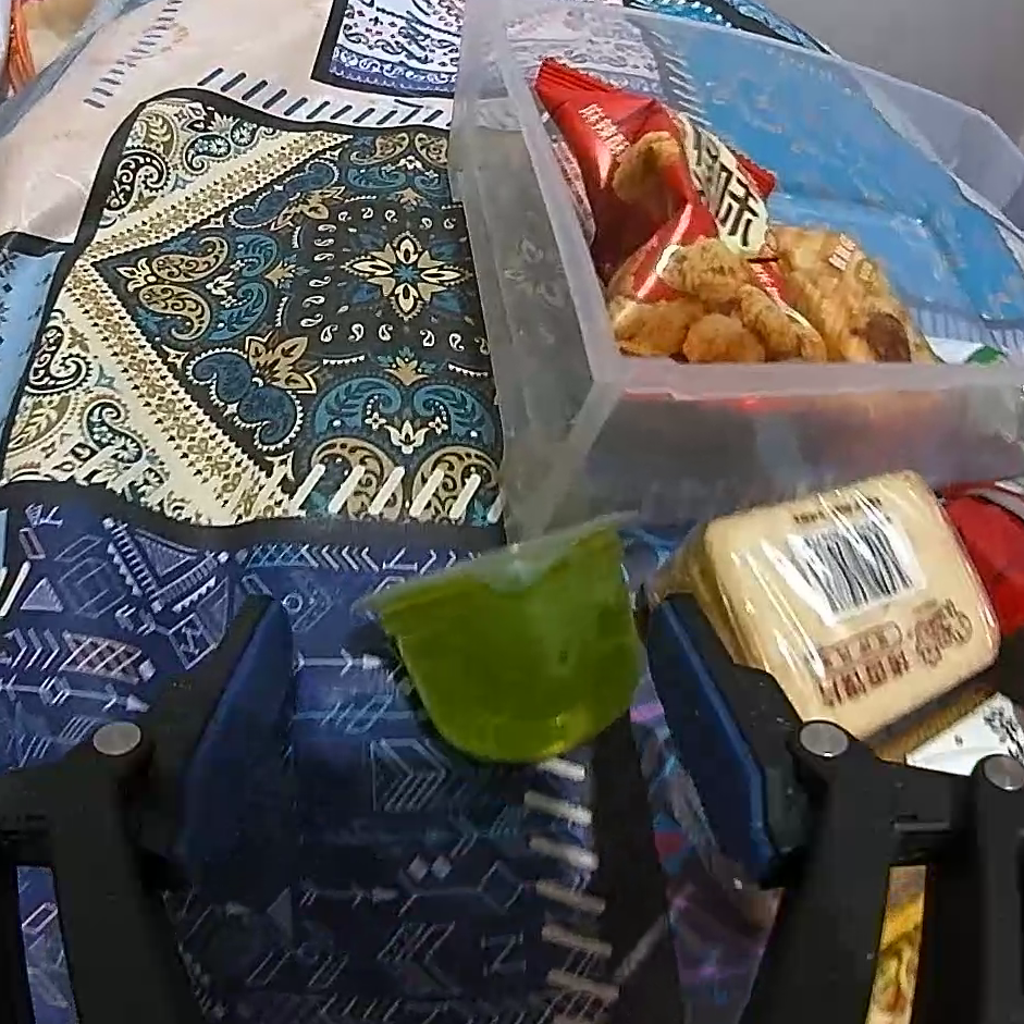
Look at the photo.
Question: Width of the small green snack packet please. Report lengths in mm.
Answer: 41 mm

Question: Estimate how far from the lens the small green snack packet is. Report lengths in mm.
Answer: 109 mm

Question: dist the small green snack packet near column 517, row 642 to the patchwork bedspread near column 160, row 357, in mm?
Answer: 139 mm

